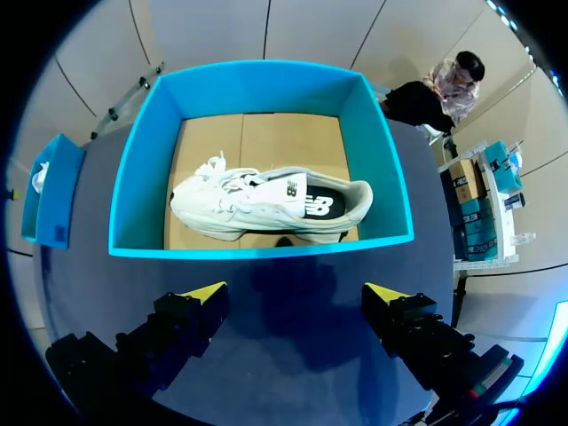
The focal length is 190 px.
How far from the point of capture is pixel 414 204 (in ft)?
1.23

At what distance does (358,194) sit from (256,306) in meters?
0.23

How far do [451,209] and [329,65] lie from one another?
159.9 cm

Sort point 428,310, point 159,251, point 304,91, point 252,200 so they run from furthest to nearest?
point 304,91 → point 252,200 → point 159,251 → point 428,310

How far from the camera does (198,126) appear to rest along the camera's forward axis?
1.046ft

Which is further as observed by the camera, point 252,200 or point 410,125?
point 410,125

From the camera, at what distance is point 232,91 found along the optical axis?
0.28 meters

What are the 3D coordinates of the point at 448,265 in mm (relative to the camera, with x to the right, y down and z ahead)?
(405, 127, 364)

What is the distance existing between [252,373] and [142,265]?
11.28 inches

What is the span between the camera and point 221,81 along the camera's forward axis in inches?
9.61

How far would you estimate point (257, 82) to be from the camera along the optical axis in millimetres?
265

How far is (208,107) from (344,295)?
0.45 meters

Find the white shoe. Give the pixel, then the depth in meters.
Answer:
[267, 207], 0.201 meters

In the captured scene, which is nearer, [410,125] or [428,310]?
[428,310]

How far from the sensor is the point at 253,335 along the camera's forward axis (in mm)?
268

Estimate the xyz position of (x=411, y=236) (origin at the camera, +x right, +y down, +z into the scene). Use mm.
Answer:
(141, 23, 199)

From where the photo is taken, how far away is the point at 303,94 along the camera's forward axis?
30.5 cm

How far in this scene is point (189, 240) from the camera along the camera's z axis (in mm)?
279
